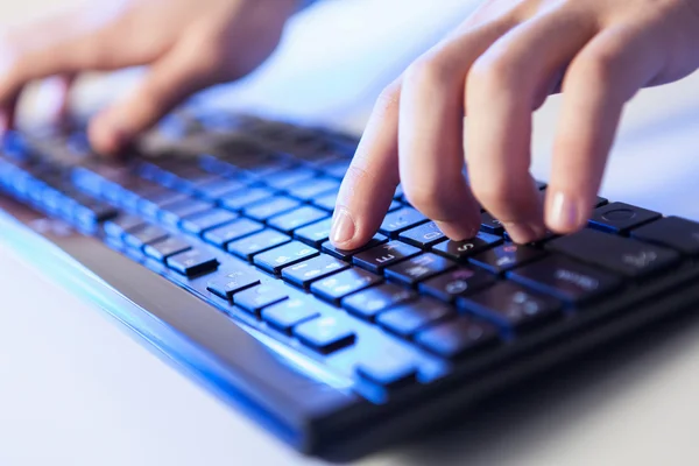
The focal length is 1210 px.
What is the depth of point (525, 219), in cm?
28.4
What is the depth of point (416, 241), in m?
0.301
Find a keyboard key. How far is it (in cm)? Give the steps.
Location: (615, 253)
Endpoints: (549, 242), (676, 262)
Apparent span = √((676 - 549)² + (262 - 242)²) = 129 px
True span ≈ 2.9 cm
Depth = focal length · true span / apparent span = 1210 · 2.9 / 129 = 27.2 cm
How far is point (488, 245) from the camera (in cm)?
29.0
